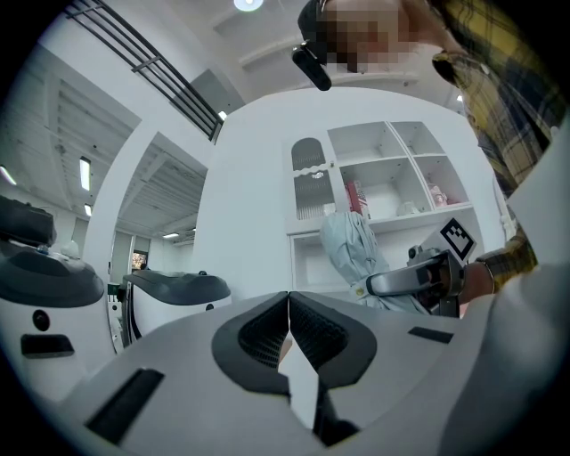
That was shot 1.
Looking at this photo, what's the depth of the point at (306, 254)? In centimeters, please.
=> Somewhere near 80.5 cm.
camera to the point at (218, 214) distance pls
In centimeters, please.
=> That's 121.2 cm.
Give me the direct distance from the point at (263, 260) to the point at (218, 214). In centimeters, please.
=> Just about 68.0 cm.
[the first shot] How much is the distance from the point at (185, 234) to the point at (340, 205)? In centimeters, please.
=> I'd say 552.9 cm.
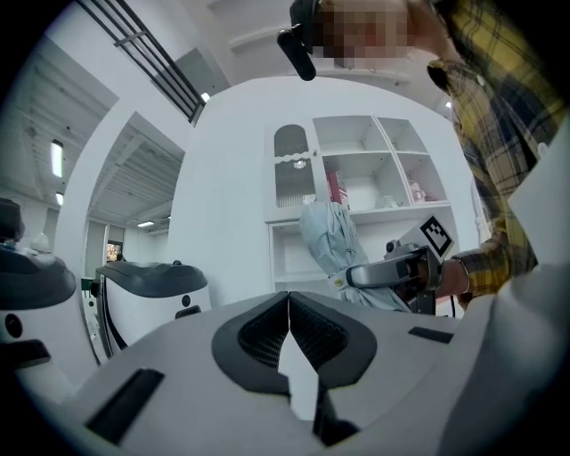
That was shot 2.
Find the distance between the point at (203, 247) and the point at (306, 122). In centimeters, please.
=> 112.2 cm or so.
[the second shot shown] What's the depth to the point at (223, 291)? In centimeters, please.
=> Maybe 83.8 cm.
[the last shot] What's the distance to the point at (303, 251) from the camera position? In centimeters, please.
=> The depth is 77.9 cm.
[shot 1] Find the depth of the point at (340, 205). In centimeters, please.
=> About 55.6 cm from the camera.
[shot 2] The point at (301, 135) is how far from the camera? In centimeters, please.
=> 65.4 cm or so.
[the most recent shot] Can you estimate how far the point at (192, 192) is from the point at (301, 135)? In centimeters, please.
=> 107.4 cm or so.
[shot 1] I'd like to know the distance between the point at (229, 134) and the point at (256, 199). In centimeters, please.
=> Around 137.2 cm, point to point.
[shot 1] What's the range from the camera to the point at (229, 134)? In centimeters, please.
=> 163.4 cm from the camera.
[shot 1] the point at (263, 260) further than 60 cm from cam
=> Yes.
